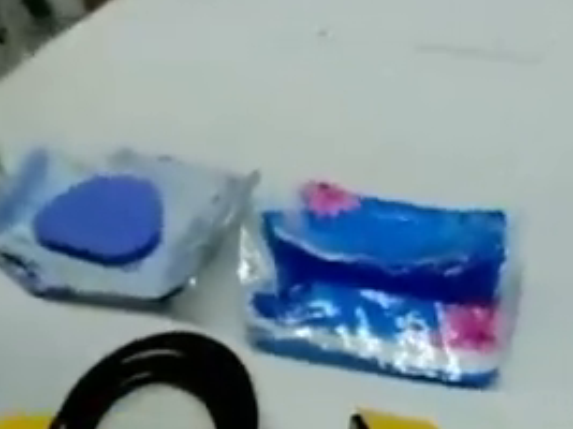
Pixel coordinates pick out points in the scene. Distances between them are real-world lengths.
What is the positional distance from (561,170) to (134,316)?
28.9cm

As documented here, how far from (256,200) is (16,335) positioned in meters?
0.177

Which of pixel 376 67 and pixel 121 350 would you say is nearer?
pixel 121 350

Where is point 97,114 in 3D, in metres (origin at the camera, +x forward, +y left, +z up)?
(0.430, 0.190, 0.104)

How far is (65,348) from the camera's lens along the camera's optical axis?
0.228 metres

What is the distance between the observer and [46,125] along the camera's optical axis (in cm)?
44.0

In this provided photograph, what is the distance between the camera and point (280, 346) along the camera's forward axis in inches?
8.31

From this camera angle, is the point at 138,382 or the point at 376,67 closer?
the point at 138,382

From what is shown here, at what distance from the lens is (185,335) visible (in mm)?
217

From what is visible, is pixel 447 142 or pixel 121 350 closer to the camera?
pixel 121 350

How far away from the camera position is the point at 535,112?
1.047 feet

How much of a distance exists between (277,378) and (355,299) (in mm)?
52

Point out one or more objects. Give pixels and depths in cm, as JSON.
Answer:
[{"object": "blue packet", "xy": [387, 284], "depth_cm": 21.3}]

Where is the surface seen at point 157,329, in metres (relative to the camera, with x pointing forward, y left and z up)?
(0.231, 0.067, -0.062)

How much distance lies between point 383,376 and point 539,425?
3.15 inches

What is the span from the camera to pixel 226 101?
1.301 ft

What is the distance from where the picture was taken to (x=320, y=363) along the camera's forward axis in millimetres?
206

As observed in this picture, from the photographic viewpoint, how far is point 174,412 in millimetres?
195
